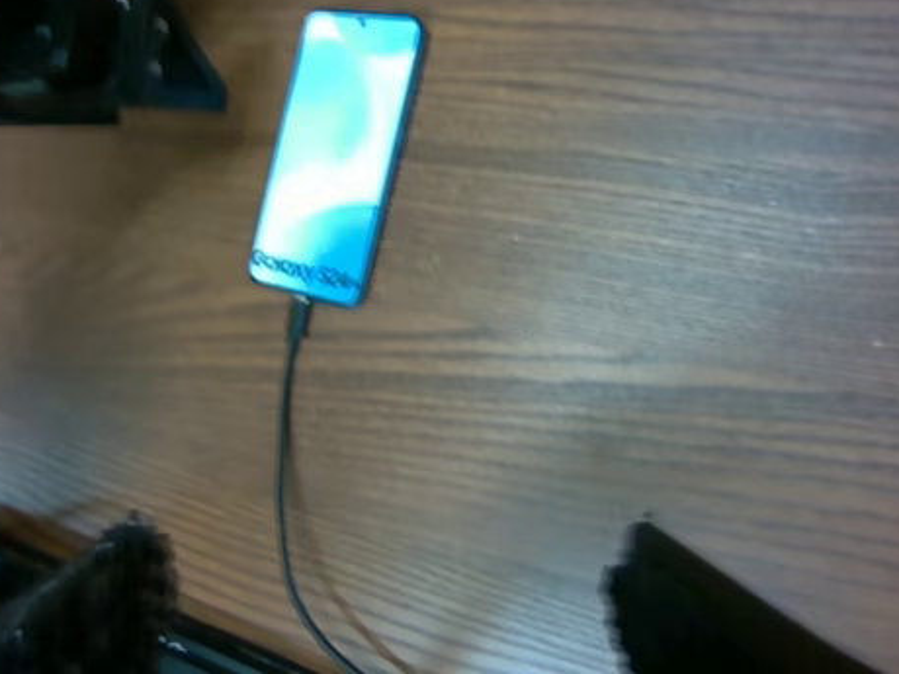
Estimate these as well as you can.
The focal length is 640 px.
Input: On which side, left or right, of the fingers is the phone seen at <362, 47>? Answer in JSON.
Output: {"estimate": "left"}
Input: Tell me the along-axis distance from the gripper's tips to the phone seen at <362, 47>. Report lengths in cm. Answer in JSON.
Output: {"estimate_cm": 30.0}
